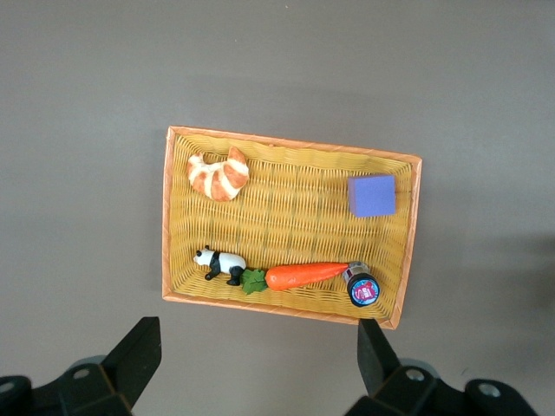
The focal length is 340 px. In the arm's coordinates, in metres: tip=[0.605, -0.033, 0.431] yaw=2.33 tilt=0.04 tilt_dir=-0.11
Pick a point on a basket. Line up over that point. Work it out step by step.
Basket: at (290, 217)
Where the gripper would land: (282, 219)
Gap right in the picture: about 0.013 m
Gap up in the picture: about 0.004 m
Picture right, in the arm's axes = (cos(yaw), sin(yaw)) = (cos(2.33), sin(2.33)) = (-0.688, 0.725)
Picture up, in the arm's axes = (-sin(yaw), cos(yaw)) = (-0.725, -0.688)
Move = gap right * picture right + gap up * picture up = 0.013 * (-0.688, 0.725) + 0.004 * (-0.725, -0.688) = (-0.012, 0.007) m
Goal = tip + move = (0.605, -0.033) + (-0.012, 0.007) = (0.593, -0.026) m
Length of the move = sqrt((-0.012)^2 + 0.007^2) = 0.014 m
Lined up already (within 0.02 m)? 0.014 < 0.02, so yes
